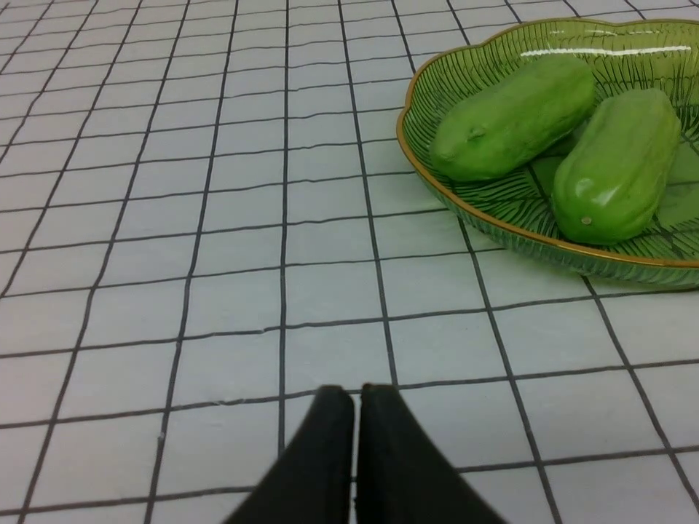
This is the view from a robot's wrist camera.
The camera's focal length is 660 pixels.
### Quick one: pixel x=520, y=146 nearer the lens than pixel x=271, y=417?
no

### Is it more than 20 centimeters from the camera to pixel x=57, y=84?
yes

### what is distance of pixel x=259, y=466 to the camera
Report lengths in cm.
25.0 centimeters

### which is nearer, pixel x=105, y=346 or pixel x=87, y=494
pixel x=87, y=494

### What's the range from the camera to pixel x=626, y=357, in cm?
27.7 centimeters

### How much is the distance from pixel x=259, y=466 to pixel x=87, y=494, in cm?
6.5 centimeters

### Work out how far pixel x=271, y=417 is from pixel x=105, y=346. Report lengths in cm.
9.1 centimeters

